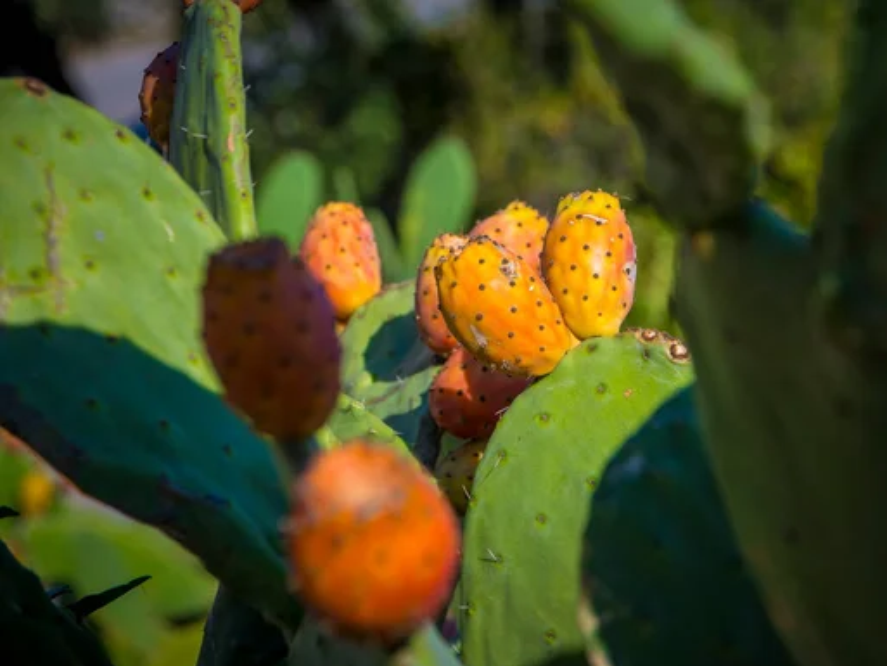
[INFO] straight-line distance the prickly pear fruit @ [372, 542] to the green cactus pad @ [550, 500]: 26.2 centimeters
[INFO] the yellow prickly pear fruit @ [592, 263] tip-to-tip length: 7.0 centimeters
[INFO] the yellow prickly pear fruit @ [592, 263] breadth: 4.6 centimeters
